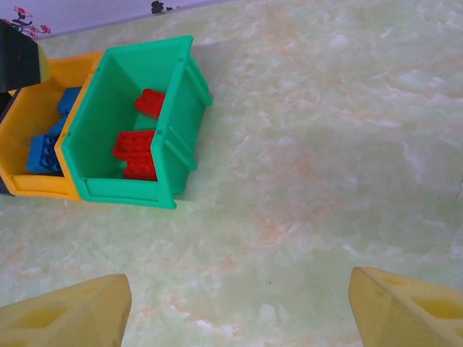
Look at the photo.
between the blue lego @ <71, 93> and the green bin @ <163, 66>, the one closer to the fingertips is the green bin.
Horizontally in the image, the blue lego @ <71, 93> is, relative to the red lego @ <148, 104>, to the left.
